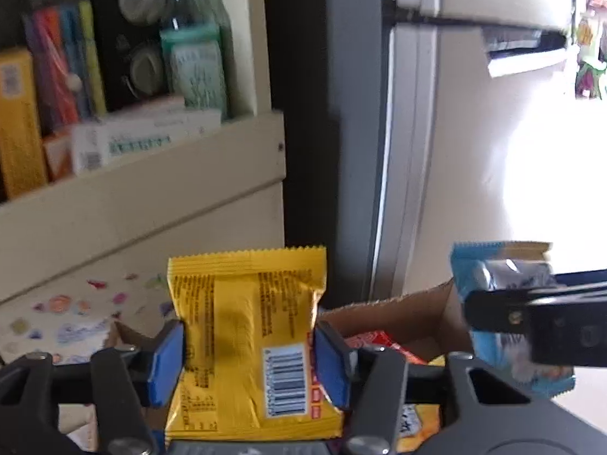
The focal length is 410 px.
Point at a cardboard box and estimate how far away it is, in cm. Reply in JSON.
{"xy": [16, 127], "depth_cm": 22.4}
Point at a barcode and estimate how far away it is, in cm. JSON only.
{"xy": [285, 372], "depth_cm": 13.2}
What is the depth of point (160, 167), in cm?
26.9
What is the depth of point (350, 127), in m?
0.365
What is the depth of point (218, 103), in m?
0.315
